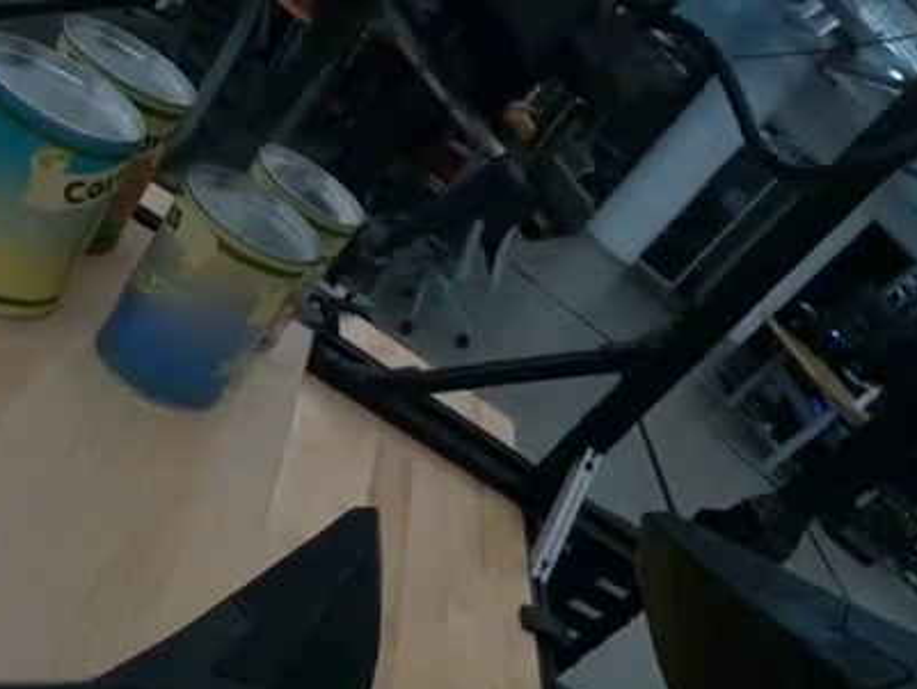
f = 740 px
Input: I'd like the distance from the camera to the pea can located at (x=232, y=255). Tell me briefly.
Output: From the lens, the pea can located at (x=232, y=255) is about 31.8 centimetres away.
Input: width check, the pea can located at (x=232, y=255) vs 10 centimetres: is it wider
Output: No
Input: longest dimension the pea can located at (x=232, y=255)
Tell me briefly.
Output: The object referred to as the pea can located at (x=232, y=255) is roughly 10.9 centimetres long.
